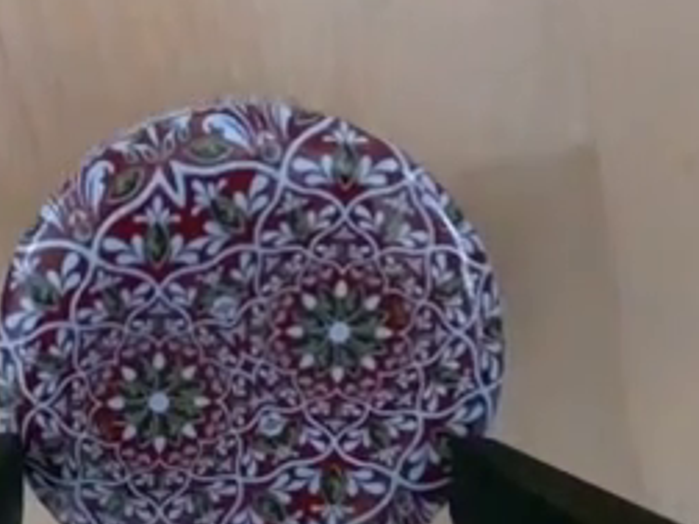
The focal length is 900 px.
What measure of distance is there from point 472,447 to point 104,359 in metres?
0.04

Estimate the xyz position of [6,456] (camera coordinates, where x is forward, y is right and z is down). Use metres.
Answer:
(0.092, -0.037, 0.021)

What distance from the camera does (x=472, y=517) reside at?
0.344 ft

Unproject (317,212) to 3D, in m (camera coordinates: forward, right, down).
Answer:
(0.099, -0.004, -0.005)

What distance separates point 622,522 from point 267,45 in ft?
0.28

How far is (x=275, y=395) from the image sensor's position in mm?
102

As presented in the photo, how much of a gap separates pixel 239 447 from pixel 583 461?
76mm

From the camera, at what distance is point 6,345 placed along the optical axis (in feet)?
0.32

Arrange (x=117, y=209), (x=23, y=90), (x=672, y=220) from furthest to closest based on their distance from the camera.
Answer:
(x=672, y=220), (x=23, y=90), (x=117, y=209)

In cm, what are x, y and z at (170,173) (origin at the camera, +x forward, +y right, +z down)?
(9.5, -1.9, -0.9)

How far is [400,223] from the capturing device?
0.10 metres

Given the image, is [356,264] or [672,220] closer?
[356,264]

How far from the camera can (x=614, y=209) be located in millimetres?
152

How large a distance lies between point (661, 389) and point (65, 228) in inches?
4.15

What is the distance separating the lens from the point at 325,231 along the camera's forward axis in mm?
99

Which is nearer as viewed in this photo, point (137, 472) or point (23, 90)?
point (137, 472)

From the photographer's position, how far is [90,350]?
0.10 m

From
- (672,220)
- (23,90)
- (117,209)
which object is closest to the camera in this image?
(117,209)

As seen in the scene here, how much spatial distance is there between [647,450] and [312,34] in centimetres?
8.7

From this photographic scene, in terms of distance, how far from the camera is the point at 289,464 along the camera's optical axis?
10.4cm

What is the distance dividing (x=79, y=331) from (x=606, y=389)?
0.09 meters

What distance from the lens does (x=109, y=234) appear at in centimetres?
9.5

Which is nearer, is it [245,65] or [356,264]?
[356,264]
